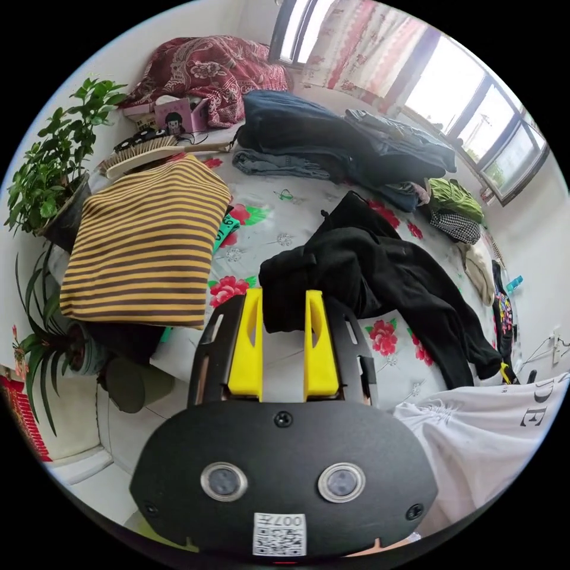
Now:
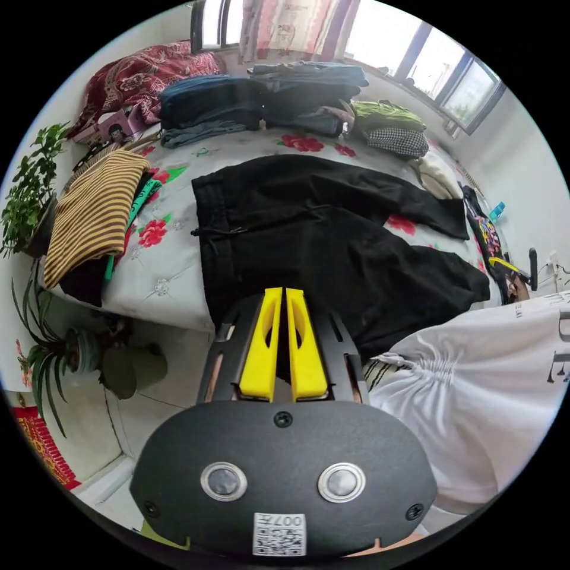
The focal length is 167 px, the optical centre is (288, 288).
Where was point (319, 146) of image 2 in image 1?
[396, 222]
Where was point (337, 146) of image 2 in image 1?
[409, 223]
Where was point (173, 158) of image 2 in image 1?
[250, 189]
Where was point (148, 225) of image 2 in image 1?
[224, 281]
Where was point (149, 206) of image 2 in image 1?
[224, 252]
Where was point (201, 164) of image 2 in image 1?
[287, 214]
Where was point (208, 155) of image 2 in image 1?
[294, 203]
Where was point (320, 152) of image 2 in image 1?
[397, 231]
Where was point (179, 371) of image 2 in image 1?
[185, 391]
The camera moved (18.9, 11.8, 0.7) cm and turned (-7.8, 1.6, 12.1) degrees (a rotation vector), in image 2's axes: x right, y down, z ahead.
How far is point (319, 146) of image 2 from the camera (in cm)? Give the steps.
Same point in image 1: (396, 222)
Lens distortion: too large to triangulate
Estimated depth: about 43.9 cm
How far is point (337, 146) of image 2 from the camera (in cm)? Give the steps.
Same point in image 1: (409, 223)
Lens distortion: too large to triangulate
Estimated depth: about 45.6 cm
